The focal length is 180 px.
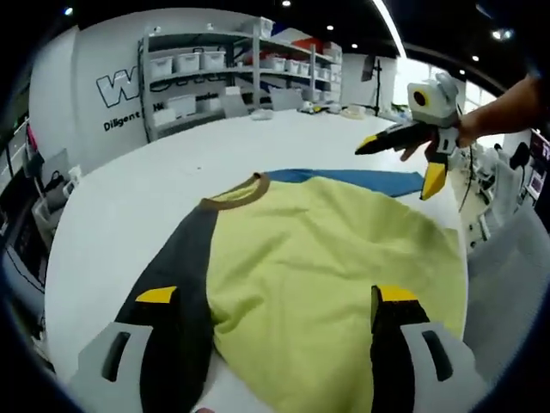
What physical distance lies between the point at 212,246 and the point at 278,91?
8.493ft

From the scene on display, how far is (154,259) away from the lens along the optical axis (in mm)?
191

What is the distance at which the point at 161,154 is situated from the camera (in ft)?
1.77

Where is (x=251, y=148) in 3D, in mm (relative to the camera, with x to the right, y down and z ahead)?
(-82, -173, 528)

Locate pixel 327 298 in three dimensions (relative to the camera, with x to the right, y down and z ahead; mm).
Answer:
(50, 94, 163)

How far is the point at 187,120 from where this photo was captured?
1743 millimetres

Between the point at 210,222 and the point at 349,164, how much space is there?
358mm

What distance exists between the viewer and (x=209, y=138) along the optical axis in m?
0.66

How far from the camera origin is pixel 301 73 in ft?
8.95

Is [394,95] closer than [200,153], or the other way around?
[200,153]

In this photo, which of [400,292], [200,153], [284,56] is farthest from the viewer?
[284,56]

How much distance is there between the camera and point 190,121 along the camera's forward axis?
2113 mm

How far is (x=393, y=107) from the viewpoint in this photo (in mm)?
2889

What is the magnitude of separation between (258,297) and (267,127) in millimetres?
752

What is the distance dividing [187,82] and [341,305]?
2900mm

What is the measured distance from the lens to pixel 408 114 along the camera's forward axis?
2612 mm

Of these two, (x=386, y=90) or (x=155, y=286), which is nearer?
(x=155, y=286)

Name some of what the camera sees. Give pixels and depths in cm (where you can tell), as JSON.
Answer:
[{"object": "dark grey band", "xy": [176, 284]}, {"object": "yellow garment", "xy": [318, 267], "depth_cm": 19.6}, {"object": "white table", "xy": [129, 189], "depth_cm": 34.3}, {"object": "blue band", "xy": [361, 179]}]
